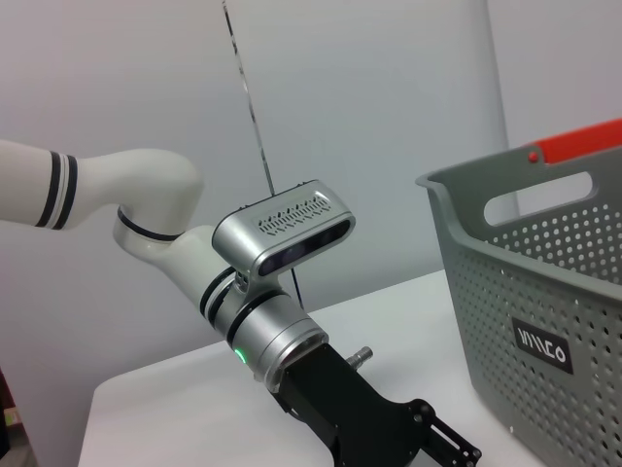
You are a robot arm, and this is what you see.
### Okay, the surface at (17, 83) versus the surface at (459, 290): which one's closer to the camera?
Pretty sure it's the surface at (459, 290).

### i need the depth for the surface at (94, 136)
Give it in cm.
Depth: 73.9 cm.

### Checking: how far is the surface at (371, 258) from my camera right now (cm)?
Roughly 86.5 cm from the viewpoint.

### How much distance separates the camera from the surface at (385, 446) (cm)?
Close to 40.5 cm.

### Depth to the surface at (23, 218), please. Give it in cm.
That's 46.7 cm.

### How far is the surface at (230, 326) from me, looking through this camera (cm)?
About 45.6 cm from the camera.

